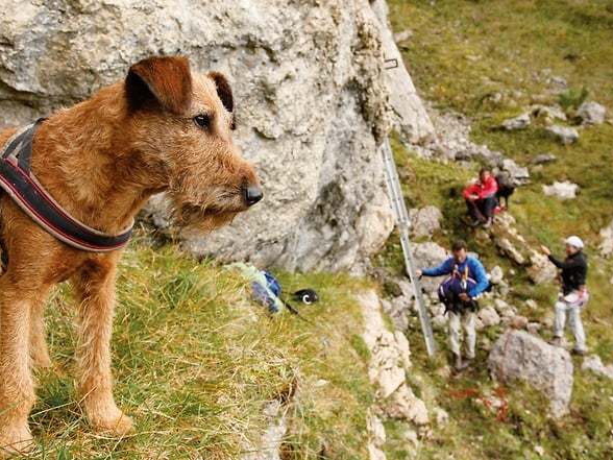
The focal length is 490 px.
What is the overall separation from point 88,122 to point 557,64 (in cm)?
2805

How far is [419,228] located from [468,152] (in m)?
5.85

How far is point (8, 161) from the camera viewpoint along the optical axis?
249cm

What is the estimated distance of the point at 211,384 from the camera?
3.76 meters

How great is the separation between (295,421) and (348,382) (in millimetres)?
1814

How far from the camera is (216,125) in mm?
2635

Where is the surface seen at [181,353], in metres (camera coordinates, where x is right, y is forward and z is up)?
(-1.01, 3.93, -0.99)

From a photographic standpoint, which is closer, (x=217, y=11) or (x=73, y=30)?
(x=73, y=30)

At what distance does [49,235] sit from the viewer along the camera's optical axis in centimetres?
241

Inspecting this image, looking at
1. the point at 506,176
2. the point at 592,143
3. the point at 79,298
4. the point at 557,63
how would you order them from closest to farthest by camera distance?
the point at 79,298
the point at 506,176
the point at 592,143
the point at 557,63

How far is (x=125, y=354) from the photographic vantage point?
3.67 metres

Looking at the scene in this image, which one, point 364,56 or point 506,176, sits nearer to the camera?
point 364,56

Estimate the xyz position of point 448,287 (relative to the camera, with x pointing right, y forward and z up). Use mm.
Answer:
(2965, 10578, -1202)

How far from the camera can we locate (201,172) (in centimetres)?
256

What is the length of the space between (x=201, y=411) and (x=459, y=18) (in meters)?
29.9

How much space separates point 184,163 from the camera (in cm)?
252

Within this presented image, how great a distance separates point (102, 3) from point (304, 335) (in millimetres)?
4148

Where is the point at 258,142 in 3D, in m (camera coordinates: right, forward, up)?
(-0.65, 6.54, 1.16)

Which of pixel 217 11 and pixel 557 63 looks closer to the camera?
pixel 217 11

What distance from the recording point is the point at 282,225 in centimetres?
722

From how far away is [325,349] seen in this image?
21.3 ft

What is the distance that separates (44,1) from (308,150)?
3.77 metres

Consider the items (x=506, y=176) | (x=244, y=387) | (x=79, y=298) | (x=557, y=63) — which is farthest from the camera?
(x=557, y=63)
